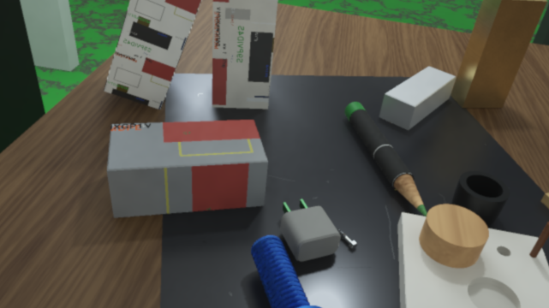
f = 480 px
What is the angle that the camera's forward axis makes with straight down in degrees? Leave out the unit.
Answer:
55
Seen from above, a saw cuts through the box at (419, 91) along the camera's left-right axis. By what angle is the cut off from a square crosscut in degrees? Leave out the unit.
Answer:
37
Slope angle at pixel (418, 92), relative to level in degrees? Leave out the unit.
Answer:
0
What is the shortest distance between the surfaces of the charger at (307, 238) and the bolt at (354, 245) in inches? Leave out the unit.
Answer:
0.3
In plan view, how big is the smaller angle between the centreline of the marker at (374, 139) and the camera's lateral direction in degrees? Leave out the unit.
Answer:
77
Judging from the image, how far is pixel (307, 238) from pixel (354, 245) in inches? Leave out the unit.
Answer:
1.5
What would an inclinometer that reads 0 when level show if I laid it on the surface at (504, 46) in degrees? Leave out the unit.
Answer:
90
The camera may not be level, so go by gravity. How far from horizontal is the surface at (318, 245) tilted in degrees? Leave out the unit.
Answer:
90
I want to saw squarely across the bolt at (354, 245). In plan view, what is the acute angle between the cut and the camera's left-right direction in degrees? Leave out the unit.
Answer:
37
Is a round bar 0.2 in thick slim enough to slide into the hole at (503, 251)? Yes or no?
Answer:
Yes
